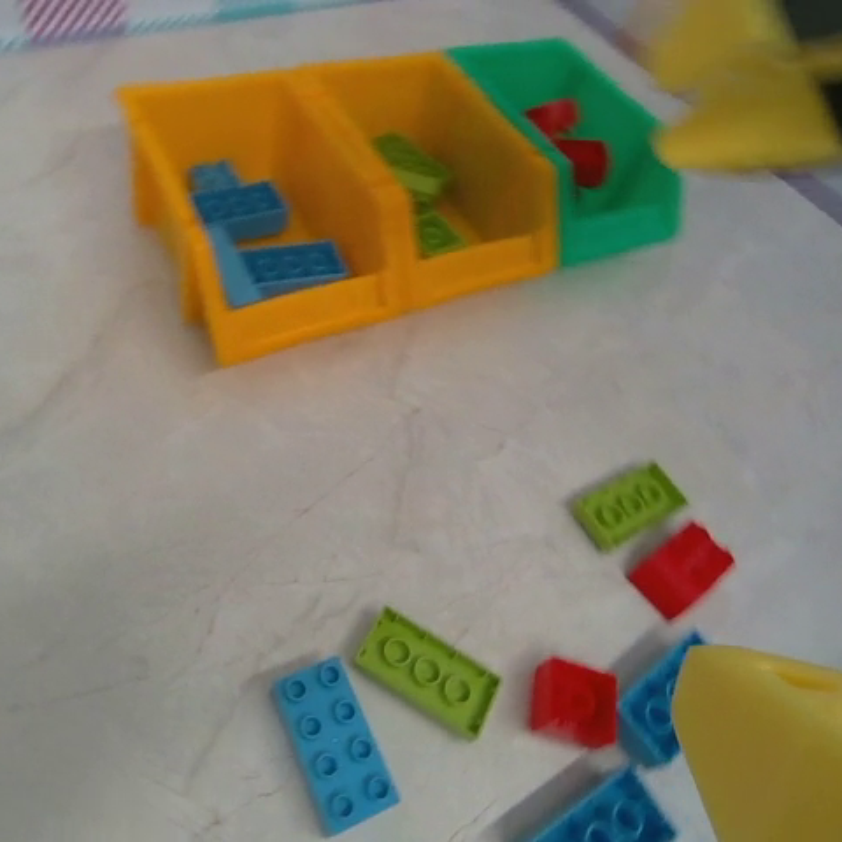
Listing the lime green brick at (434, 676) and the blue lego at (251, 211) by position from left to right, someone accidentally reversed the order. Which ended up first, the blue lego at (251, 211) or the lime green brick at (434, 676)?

The lime green brick

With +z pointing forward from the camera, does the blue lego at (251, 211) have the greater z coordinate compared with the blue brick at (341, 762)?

Yes

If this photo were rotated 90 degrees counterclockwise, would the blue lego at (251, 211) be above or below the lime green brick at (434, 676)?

Below

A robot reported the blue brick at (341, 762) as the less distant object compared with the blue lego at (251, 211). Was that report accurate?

Yes

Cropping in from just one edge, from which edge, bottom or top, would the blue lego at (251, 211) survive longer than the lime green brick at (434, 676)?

Bottom

